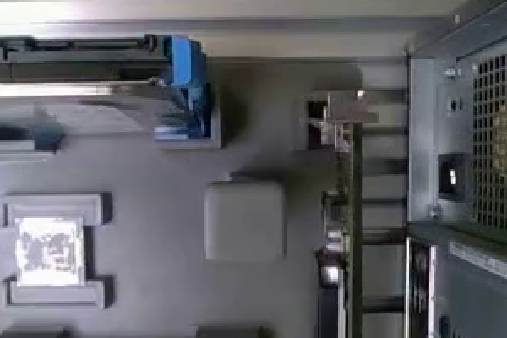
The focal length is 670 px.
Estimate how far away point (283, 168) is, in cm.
36.8
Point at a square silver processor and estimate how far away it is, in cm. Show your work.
Pixel: (51, 250)
Edges: (16, 251), (85, 251)
Size in the image = 85 - 16 = 69 px
Actual size ≈ 3.7 cm
Distance from the camera = focal length × actual size / size in the image = 670 × 3.7 / 69 = 35.9 cm
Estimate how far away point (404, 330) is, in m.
0.372
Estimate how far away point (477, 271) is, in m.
0.268
